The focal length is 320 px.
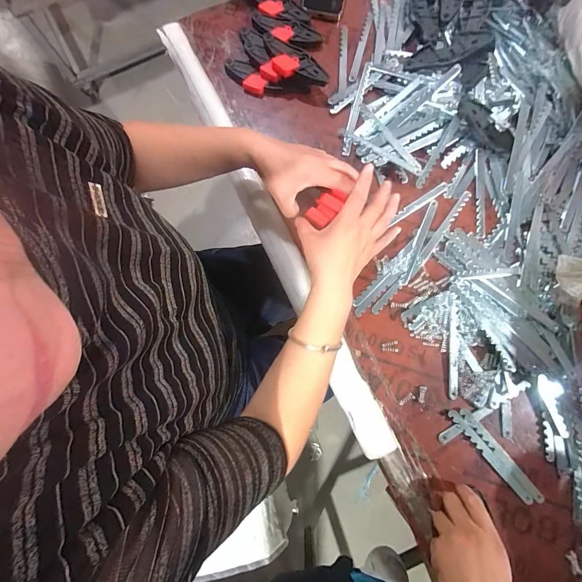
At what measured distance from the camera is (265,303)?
62.1cm

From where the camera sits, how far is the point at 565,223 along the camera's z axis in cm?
48.2

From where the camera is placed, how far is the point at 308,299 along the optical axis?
37.2 cm

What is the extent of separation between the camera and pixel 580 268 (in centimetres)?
42.8

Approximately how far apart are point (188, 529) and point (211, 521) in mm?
19

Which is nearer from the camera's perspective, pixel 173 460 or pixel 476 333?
pixel 173 460

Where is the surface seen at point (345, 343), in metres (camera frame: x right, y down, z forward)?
(0.077, 0.074, 0.444)

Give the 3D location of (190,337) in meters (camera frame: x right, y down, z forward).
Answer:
(-0.094, 0.043, 0.295)

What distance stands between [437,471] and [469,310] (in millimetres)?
223

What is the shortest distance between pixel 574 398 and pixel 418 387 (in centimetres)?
21.0

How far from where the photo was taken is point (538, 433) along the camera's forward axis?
16.96 inches

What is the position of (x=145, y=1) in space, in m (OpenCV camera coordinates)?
(-0.658, -1.313, 1.427)

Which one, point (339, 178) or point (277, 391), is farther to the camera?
point (339, 178)

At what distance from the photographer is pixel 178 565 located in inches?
7.78

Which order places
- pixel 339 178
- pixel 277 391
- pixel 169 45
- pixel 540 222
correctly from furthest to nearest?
pixel 169 45
pixel 540 222
pixel 339 178
pixel 277 391

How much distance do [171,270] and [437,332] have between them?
36.3cm

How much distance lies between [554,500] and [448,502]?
15.4 centimetres

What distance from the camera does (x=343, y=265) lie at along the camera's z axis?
37.7 cm

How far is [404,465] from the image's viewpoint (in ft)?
1.379

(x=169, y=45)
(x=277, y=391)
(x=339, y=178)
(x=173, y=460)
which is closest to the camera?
(x=173, y=460)

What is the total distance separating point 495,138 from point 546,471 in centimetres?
48.6

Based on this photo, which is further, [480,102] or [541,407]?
[480,102]

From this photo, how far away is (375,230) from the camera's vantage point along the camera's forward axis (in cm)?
40.7
